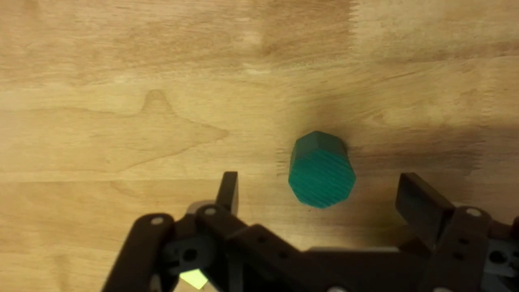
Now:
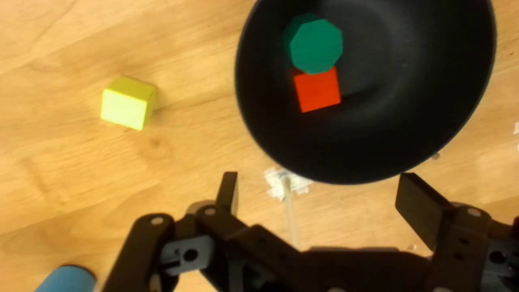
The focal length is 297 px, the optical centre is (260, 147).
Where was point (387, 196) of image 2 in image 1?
out of view
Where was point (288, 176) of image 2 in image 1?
out of view
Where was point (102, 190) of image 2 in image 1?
out of view
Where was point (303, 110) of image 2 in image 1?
out of view
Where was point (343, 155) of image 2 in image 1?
out of view
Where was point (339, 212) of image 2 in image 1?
out of view
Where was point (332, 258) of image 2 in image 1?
on the gripper
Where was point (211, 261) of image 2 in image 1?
on the gripper
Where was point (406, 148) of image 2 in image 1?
out of view
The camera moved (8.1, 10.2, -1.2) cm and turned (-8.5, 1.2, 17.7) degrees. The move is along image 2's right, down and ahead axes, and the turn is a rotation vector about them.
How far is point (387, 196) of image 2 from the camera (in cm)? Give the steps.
In image 1: out of view, so can't triangulate
Depth ≈ 33.3 cm
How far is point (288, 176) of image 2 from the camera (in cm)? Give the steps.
In image 1: out of view, so can't triangulate
Depth ≈ 31.8 cm
